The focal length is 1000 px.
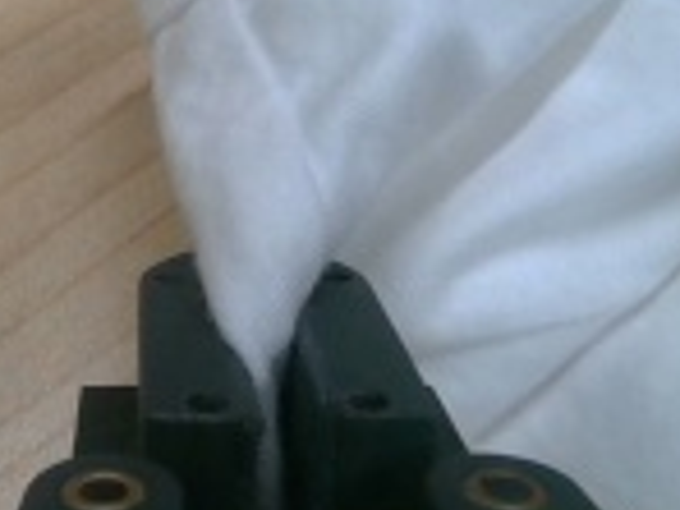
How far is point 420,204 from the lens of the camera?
116 mm

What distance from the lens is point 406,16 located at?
11.3cm

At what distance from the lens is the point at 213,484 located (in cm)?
7.7

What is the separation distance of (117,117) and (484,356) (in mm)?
59

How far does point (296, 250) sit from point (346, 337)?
0.039ft

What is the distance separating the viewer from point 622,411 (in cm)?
11.2

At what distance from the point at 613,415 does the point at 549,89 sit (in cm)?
4.1

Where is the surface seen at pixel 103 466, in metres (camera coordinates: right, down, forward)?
(-0.017, 0.016, 0.071)

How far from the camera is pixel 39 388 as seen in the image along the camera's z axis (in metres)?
0.113

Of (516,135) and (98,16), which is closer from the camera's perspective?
(516,135)

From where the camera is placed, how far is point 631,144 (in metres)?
0.124

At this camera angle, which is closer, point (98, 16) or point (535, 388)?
point (535, 388)

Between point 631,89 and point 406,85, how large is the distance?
0.032 m

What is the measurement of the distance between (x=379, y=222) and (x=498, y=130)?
0.021 metres

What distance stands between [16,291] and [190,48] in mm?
37

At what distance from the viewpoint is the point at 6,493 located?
0.106m

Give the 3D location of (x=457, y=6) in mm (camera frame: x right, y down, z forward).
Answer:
(13, -28, 120)

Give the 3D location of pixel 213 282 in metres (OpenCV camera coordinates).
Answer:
(-0.012, 0.003, 0.095)

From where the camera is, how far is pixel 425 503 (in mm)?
73

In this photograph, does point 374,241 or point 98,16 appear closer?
point 374,241

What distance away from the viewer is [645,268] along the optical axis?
0.124 m
